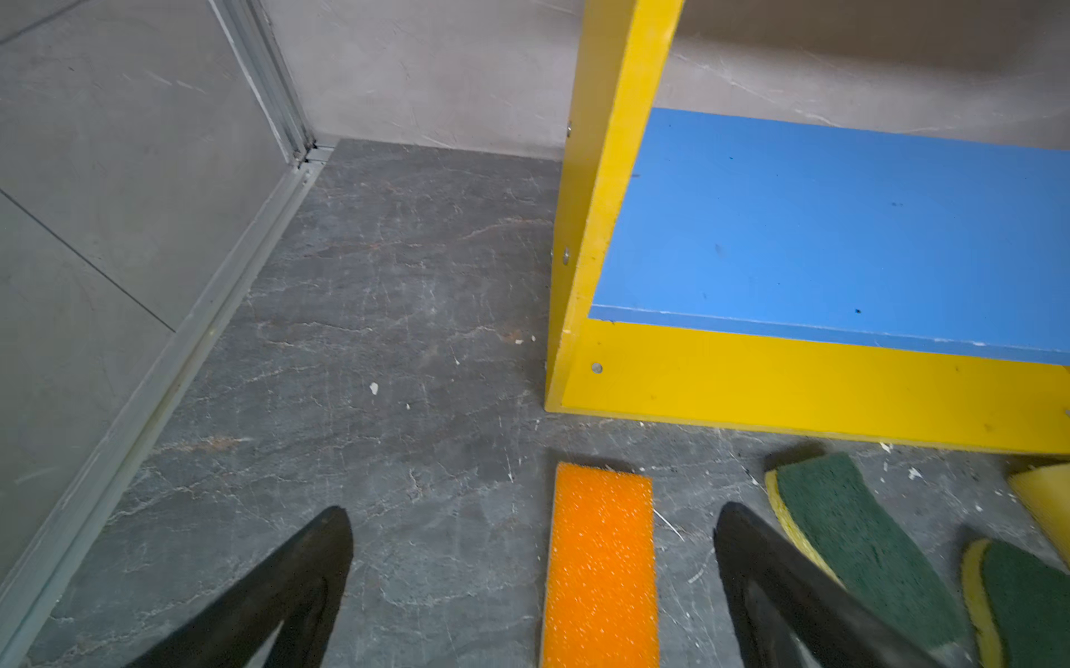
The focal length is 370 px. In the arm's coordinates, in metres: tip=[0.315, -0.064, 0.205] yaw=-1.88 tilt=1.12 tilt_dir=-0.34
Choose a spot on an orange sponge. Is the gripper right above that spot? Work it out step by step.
Orange sponge: pixel (599, 624)
Spot straight below the gripper: (515, 588)
Offset right in the image ≈ 0.050 m
Offset up in the image ≈ -0.018 m
Image right, in the arm's axes = (cos(yaw), sin(yaw)) = (cos(-1.88), sin(-1.88)) = (-0.304, -0.953)
Image up, in the arm's axes = (-sin(yaw), cos(yaw)) = (0.953, -0.304)
Move = offset right × image right + offset up × image up = 0.050 × (-0.304, -0.953) + (-0.018) × (0.953, -0.304) = (-0.032, -0.042) m
New position = tip + move = (0.315, -0.064) + (-0.032, -0.042) = (0.283, -0.106) m
Distance to move = √((-0.032)² + (-0.042)²) = 0.053 m
Lined up (within 0.02 m)? 0.053 ≥ 0.02, so no
